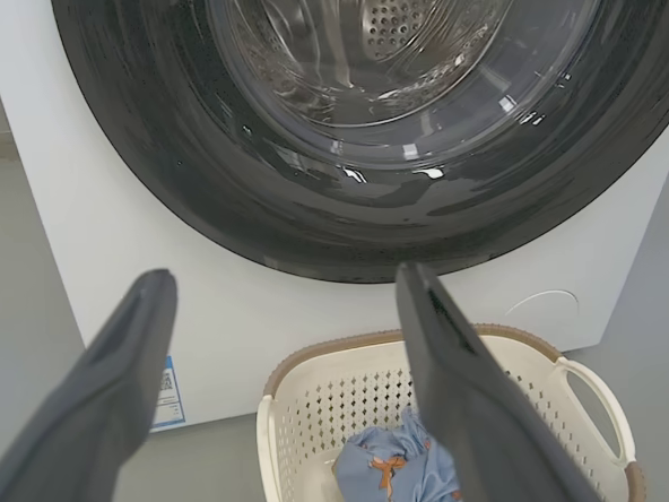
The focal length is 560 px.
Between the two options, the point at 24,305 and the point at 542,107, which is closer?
the point at 542,107

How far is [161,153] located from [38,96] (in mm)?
91

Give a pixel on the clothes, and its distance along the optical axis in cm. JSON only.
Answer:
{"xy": [405, 493], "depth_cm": 47.9}

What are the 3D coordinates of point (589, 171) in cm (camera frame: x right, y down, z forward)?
(21.5, -6.7, 47.8)

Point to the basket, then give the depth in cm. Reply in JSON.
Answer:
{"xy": [303, 380], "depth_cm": 55.7}

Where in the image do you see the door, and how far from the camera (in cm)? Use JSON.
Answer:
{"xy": [122, 18], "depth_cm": 33.1}

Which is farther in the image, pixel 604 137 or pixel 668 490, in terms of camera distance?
pixel 668 490

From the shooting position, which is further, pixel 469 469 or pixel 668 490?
pixel 668 490

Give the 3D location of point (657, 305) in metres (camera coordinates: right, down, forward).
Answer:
(0.448, 0.075, 0.811)

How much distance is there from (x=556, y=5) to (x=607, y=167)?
0.14 m

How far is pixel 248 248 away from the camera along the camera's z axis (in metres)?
0.45

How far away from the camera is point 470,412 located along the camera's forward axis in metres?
0.08

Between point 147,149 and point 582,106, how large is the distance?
1.123 ft

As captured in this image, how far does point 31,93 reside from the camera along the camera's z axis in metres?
0.36

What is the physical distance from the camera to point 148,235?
0.45 meters

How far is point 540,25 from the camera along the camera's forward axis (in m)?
0.46

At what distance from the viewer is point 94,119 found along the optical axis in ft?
1.21

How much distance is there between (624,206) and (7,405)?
71.6 centimetres

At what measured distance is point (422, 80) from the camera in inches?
19.04

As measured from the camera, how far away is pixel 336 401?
58.6cm
